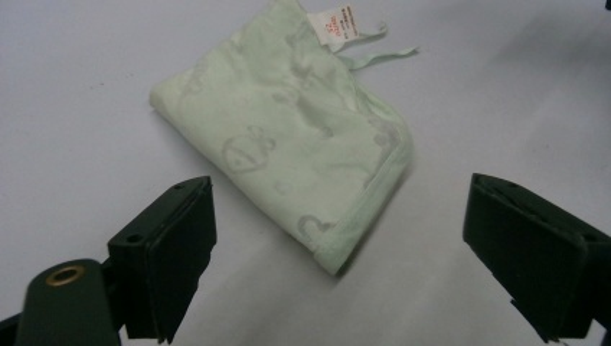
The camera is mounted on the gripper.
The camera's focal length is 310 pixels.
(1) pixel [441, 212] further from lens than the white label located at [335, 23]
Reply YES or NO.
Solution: NO
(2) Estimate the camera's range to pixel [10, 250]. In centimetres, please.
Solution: 13.1 centimetres
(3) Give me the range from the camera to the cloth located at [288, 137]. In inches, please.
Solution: 6.0 inches
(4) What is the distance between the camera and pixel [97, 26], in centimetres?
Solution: 23.1 centimetres
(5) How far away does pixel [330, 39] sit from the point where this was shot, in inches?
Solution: 7.2 inches
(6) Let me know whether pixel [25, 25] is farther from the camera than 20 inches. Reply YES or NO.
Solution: NO
